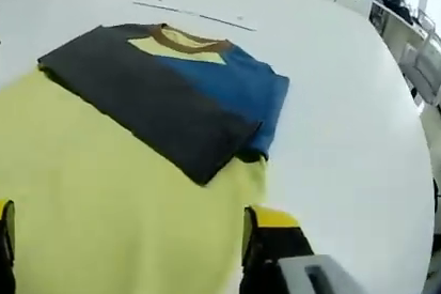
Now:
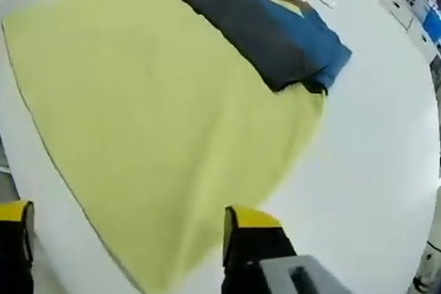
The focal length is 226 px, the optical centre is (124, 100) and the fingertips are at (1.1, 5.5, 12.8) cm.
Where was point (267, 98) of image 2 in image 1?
[195, 194]
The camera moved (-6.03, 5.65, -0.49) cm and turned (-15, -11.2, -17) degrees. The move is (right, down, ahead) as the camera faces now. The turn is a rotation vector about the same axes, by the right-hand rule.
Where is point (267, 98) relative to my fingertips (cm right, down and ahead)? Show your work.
Same point in image 1: (195, 194)
Lens distortion: too large to triangulate
Depth ≈ 18.0 cm
Right of the camera ≈ 13.3 cm
Down from the camera ≈ -0.1 cm
From the fingertips = (right, down, depth) - fingertips = (13.3, -0.1, 18.0) - (1.1, 5.5, 12.8) = (12.2, -5.6, 5.2) cm
Would closing now pinch that exact spot? no
